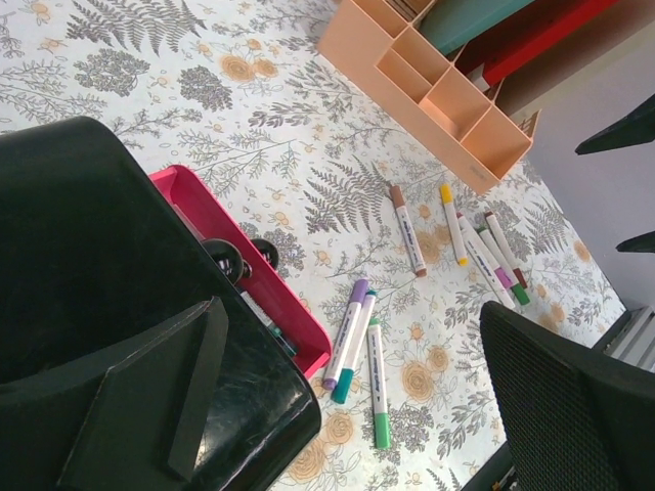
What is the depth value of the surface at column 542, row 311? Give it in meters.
0.606 m.

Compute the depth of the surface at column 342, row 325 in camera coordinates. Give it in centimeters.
43.5 cm.

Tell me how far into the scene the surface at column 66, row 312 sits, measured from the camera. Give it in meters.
0.168 m.

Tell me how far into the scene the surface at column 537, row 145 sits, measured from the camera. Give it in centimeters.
83.3 cm.

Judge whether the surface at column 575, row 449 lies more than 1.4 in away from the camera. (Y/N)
Y.

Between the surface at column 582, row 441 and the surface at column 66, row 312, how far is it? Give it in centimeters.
17.0 cm.

